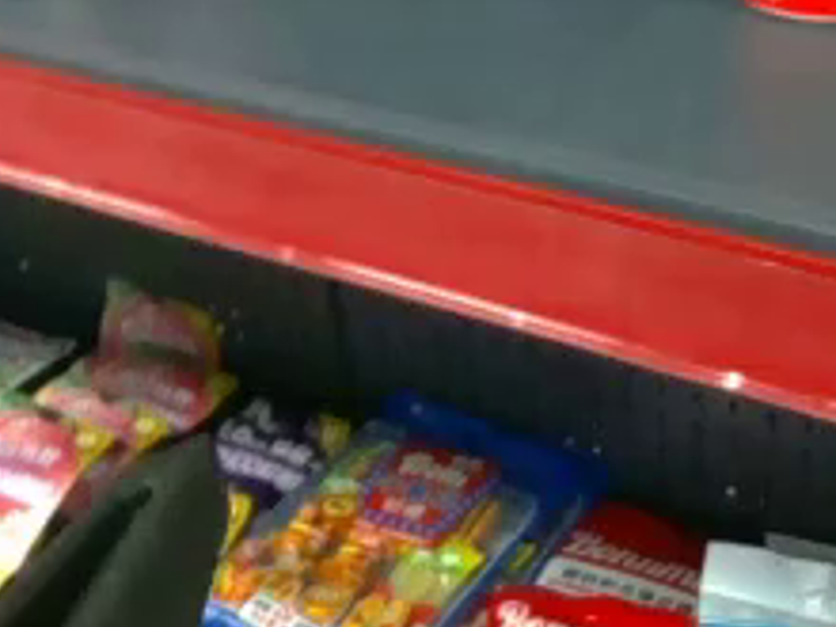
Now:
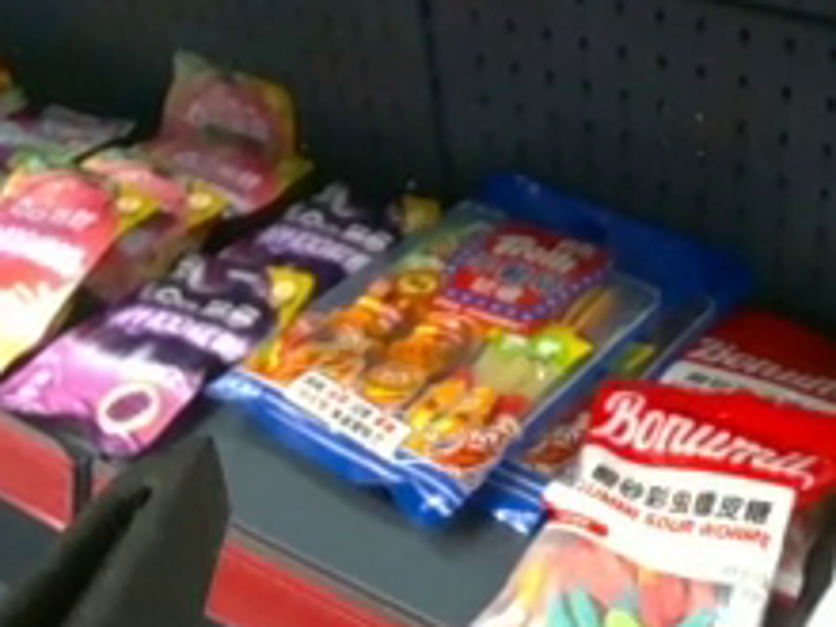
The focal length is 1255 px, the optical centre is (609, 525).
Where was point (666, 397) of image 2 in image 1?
[546, 603]
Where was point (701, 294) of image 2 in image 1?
[570, 491]
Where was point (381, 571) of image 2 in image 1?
out of view
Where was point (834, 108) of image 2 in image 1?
hidden
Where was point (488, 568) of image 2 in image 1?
out of view
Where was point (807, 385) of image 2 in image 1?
[658, 573]
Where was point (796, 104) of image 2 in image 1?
hidden
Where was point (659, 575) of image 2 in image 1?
out of view
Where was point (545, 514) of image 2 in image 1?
out of view
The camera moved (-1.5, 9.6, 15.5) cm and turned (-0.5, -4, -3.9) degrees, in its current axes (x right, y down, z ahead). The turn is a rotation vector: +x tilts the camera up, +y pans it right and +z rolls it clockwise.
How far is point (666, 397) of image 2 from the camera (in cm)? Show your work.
Match in image 1: (546, 603)
Lens distortion: small
Without the rotation = (546, 603) rotated by (0.5, 4, 3.9) degrees = (629, 590)
Disparity in y = 590 − 397 = 193 px
Pixels from centre = 590 − 525 = 65 px
Depth = (focal length × move down − pixels from centre × move ahead) / disparity = (1255 × 9.6 − 65 × 15.5) / 193 = (12048 − 1007.5) / 193 = 11040.5 / 193 = 57.2 cm
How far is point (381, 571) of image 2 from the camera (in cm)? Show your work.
Match in image 1: out of view, so can't triangulate
Depth ≈ 54.7 cm
